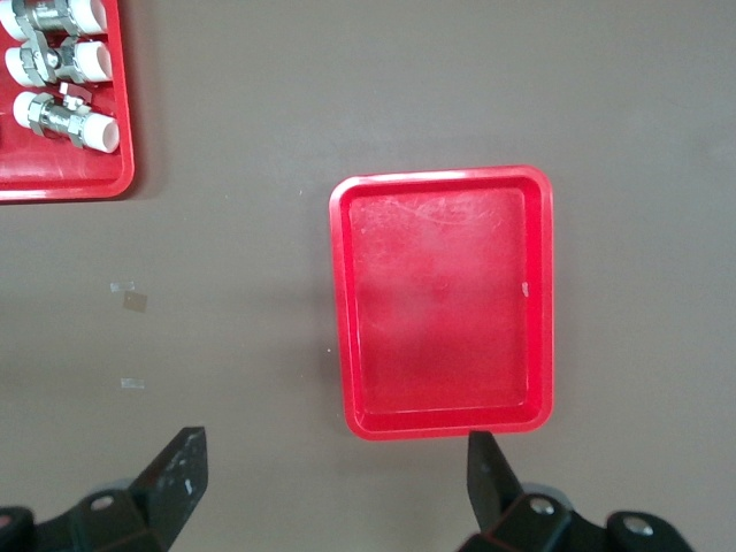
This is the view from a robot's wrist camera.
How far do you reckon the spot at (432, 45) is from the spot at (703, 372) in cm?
About 54.4 cm apart.
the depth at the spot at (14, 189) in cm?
The depth is 53.8 cm.
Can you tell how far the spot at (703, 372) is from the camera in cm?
It's 58.1 cm away.
